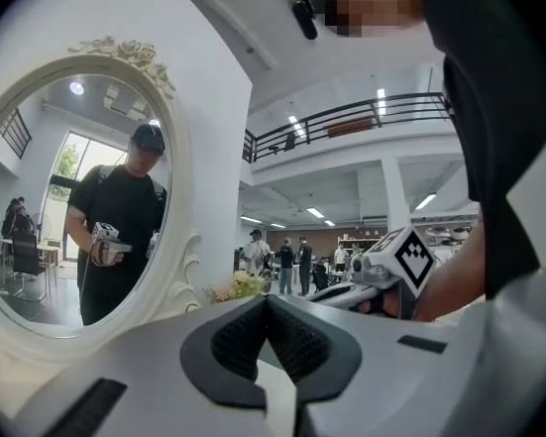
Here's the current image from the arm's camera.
Q: How far apart, point to point, are the surface at (x=311, y=92) and the surface at (x=377, y=155), in cm? Roughly is fine. Spell it out.
A: Two hundred forty-two centimetres.
Q: If I'm looking through this camera, how far away is the surface at (x=377, y=155), in cm? Roughly is fine. Spell it out.
A: One hundred eighty-three centimetres.
Q: the surface at (x=311, y=92) or the surface at (x=361, y=144) nearer to camera
A: The surface at (x=361, y=144).
Q: Report the point-to-point distance between the surface at (x=270, y=151) and the surface at (x=361, y=144). Give it in cm. Roughly is fine. Spell it out.
A: One hundred ninety-five centimetres.
Q: Please tell me whether the surface at (x=350, y=307) or the surface at (x=292, y=349) is farther from the camera.
A: The surface at (x=350, y=307).
Q: Is the surface at (x=270, y=151) more distant from the camera than 500 centimetres? True or false?
A: False.
Q: From the camera, how far is the surface at (x=255, y=280), in cm? Roughly is fine. Spell it out.
A: Forty centimetres.
